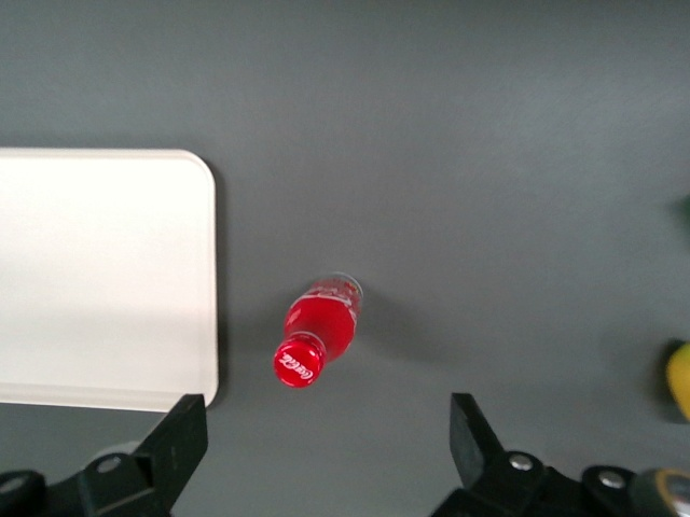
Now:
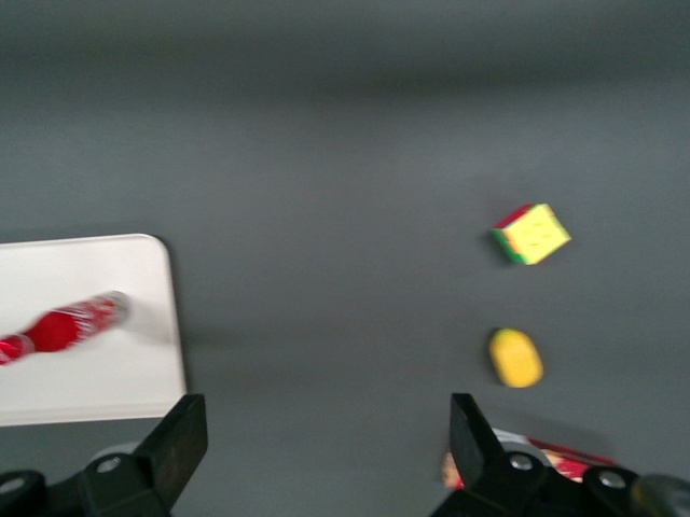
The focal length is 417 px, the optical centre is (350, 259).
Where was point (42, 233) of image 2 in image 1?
[46, 141]
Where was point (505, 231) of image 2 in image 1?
out of view
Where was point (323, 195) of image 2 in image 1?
[451, 122]
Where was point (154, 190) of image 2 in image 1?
[208, 93]
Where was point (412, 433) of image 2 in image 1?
hidden
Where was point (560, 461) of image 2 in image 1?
out of view
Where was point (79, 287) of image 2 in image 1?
[89, 221]
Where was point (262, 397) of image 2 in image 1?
[327, 404]
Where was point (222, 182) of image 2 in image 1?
[306, 90]
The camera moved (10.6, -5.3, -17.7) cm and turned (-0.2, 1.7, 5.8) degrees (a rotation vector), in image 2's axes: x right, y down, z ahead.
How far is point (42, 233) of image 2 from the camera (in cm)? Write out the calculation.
In image 1: (46, 141)
Lens distortion: small
Without the rotation = (46, 141) rotated by (0.2, -1.7, -5.8) degrees = (16, 169)
Disparity in y = 169 - 233 = -64 px
Pixels from centre = 169 - 259 = -90 px
Depth = (focal length * move down - pixels from centre * move ahead) / disparity = (417 * (-5.3) - (-90) * (-17.7)) / (-64) = (-2210.1 - 1593) / (-64) = -3803.1 / (-64) = 59.4 cm
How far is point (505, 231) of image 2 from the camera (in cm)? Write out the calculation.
In image 1: out of view, so can't triangulate
Estimated depth: about 52.2 cm
